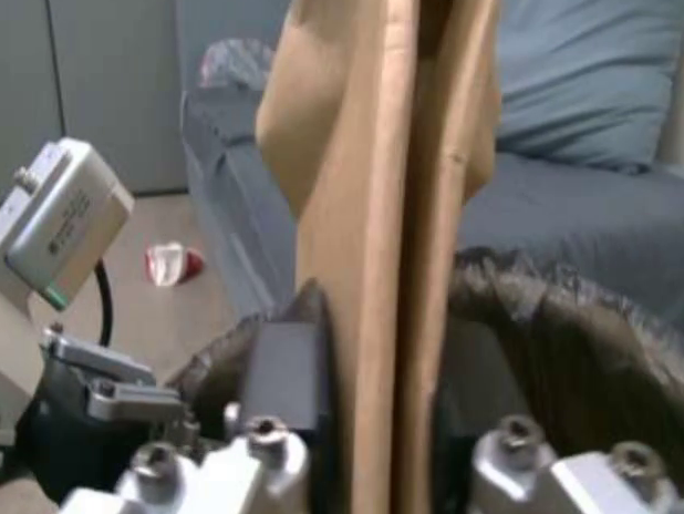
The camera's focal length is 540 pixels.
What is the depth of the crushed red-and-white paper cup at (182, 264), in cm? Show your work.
True span ≈ 13.7 cm
Edges: (145, 264), (203, 264)
Span in the image = 203 − 145 = 58 px
Depth = focal length × true span / span in the image = 540 × 13.7 / 58 = 127.6 cm
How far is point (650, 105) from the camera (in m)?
0.843
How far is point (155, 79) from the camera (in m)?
1.762
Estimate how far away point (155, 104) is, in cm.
178.6
